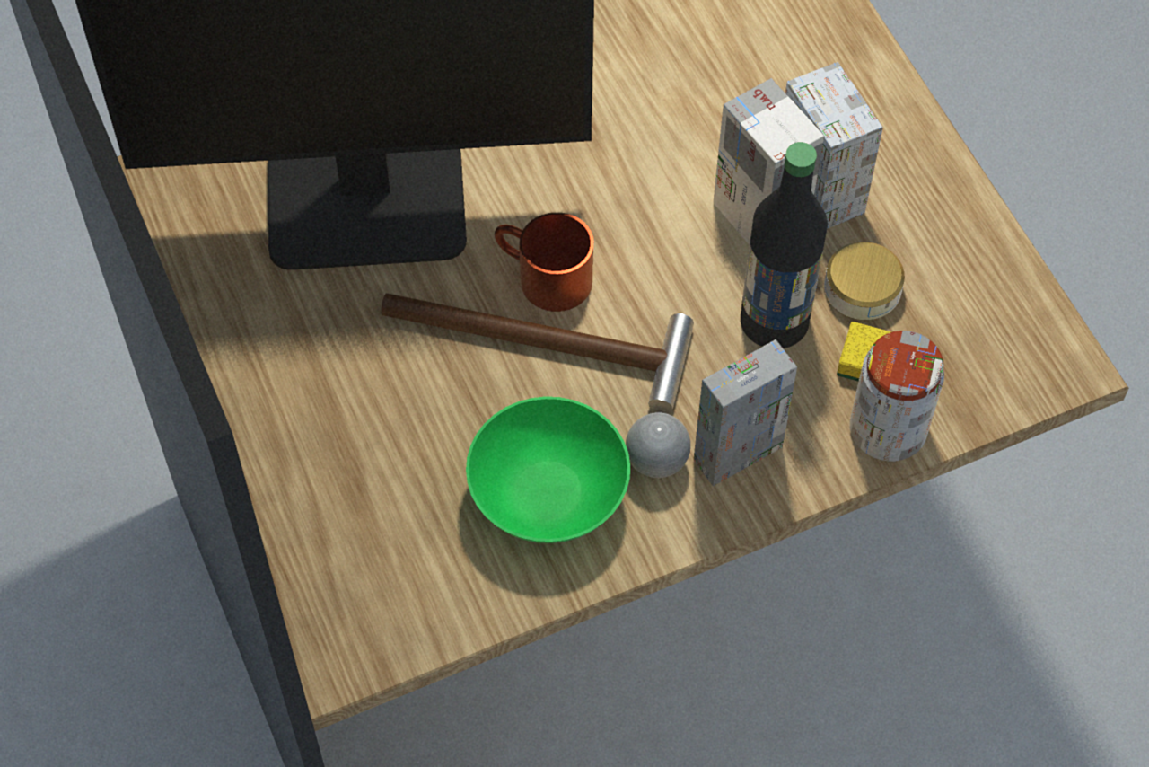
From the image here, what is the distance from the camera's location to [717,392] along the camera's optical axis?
2084mm

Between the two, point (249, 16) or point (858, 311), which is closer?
point (249, 16)

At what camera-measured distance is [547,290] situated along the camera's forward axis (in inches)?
90.30

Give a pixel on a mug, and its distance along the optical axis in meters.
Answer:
(552, 260), 2.357 meters

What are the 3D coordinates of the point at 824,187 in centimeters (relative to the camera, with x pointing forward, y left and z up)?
(230.5, -27.1, 21.3)

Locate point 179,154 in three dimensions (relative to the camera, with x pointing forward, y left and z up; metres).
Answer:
(2.287, 0.424, 0.247)

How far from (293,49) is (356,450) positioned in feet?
1.38

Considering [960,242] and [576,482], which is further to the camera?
[960,242]

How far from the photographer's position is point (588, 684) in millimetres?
2979

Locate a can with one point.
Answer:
[863, 280]

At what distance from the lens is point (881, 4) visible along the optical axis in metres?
3.61

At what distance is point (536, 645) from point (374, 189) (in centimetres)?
87.1

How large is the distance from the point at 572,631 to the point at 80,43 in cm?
134.7

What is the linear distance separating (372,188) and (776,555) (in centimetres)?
98.8

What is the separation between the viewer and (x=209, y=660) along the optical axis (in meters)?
3.00

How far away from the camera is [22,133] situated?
346.2 cm

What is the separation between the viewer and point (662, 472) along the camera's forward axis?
7.171 feet

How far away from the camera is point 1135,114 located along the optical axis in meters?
3.49

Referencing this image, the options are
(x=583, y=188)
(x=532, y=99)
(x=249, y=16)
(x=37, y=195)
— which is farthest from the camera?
(x=37, y=195)
